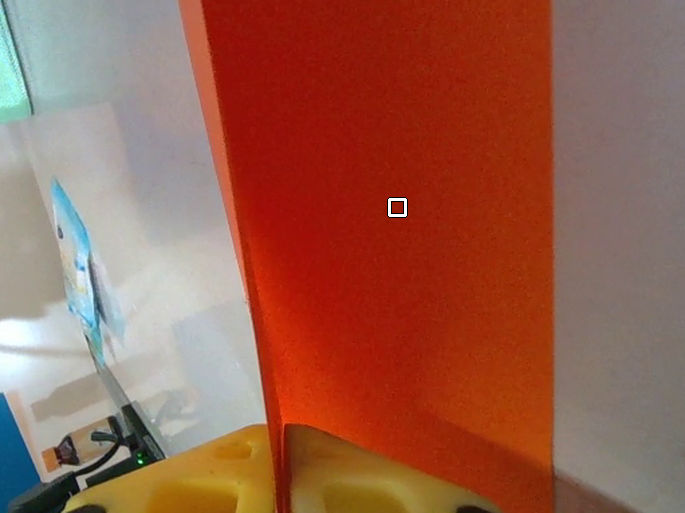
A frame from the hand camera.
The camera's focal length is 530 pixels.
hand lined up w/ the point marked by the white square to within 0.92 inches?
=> nope
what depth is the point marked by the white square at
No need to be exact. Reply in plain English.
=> The distance between the lens and the point marked by the white square is 4 inches.
